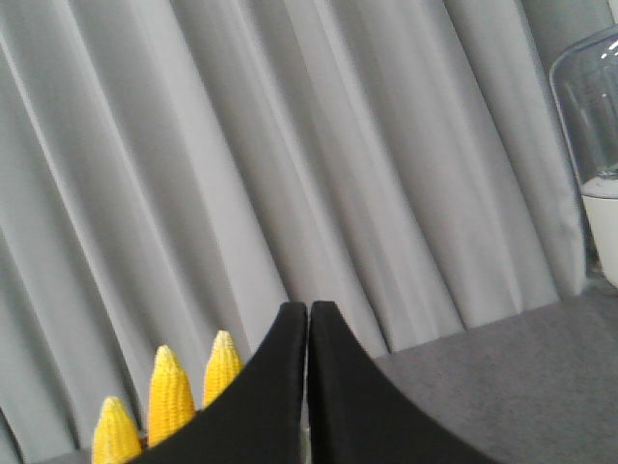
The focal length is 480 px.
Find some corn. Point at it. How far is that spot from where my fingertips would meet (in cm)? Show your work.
Where the fingertips would meet: at (309, 338), depth: about 12.0 cm
Corn: at (117, 445), depth: about 46.0 cm
Ahead = object depth - fingertip depth = 46.0 - 12.0 = 34.0 cm
Right of the fingertips: about -18.2 cm
Down from the fingertips: about 18.5 cm
Total distance = sqrt(ahead^2 + right^2 + down^2) = sqrt(34.0^2 + (-18.2)^2 + 18.5^2) = 42.8 cm
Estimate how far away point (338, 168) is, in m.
0.786
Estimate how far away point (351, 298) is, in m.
0.800
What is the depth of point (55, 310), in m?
0.860
